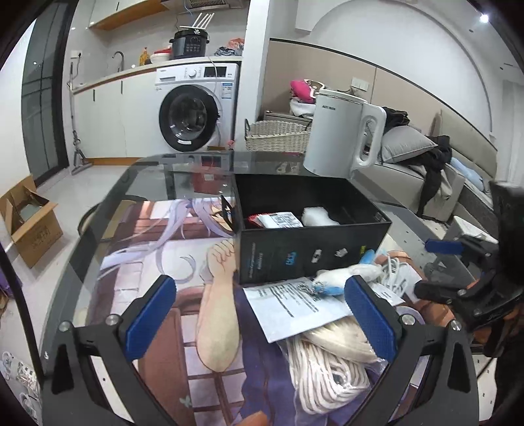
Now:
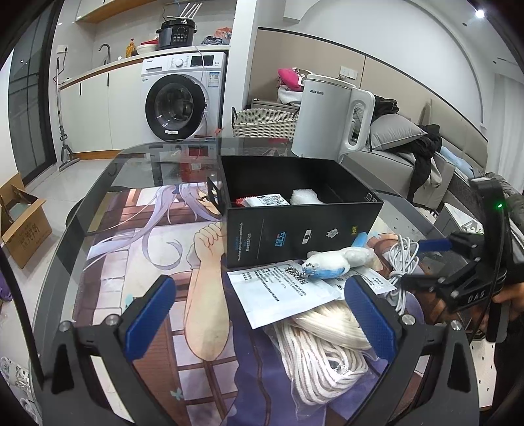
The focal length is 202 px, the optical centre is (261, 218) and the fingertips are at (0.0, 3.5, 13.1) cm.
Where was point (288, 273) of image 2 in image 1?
[302, 290]
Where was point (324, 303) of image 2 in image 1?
[335, 319]
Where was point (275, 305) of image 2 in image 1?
[290, 321]
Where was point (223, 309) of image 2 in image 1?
[234, 324]
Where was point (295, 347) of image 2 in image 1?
[303, 359]
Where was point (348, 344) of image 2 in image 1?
[353, 357]
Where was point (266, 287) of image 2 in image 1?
[281, 304]
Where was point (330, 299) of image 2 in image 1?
[341, 316]
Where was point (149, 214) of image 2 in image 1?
[163, 228]
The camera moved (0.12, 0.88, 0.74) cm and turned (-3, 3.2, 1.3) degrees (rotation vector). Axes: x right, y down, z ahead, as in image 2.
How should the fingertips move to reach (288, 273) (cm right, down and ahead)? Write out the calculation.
Match in image 1: (302, 290)
Lens distortion: small
Corrected for the turn = (302, 290) rotated by (3, -3.2, -1.3) degrees = (291, 277)
Disparity in y = 277 - 273 = 4 px, too small to triangulate
Estimated depth ≈ 17.9 cm
Right of the camera ≈ 2.5 cm
Down from the camera ≈ 5.1 cm
Offset = (right, down, depth) - fingertips = (2.5, 5.1, 17.9) - (0.0, 3.5, 13.1) = (2.5, 1.6, 4.8) cm
Between the fingers? no
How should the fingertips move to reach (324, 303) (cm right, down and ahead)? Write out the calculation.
Match in image 1: (335, 319)
Lens distortion: too large to triangulate
Estimated depth ≈ 13.3 cm
Right of the camera ≈ 4.6 cm
Down from the camera ≈ 6.2 cm
Offset = (right, down, depth) - fingertips = (4.6, 6.2, 13.3) - (0.0, 3.5, 13.1) = (4.6, 2.7, 0.2) cm
Between the fingers? no
